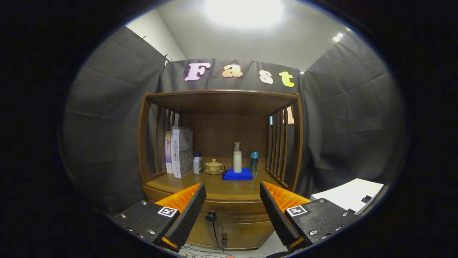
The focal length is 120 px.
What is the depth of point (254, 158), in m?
0.559
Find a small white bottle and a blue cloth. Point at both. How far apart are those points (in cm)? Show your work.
Small white bottle: pixel (198, 158), depth ≈ 52.9 cm
Blue cloth: pixel (244, 176), depth ≈ 49.7 cm
Offset across the image ≈ 23.2 cm
Depth offset = 52.9 - 49.7 = 3.2 cm
Straight-line distance = √(offset across the image² + depth offset²) = √(23.2² + 3.2²) = 23.4 cm
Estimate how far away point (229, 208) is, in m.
0.302
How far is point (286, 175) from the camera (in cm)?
41.7
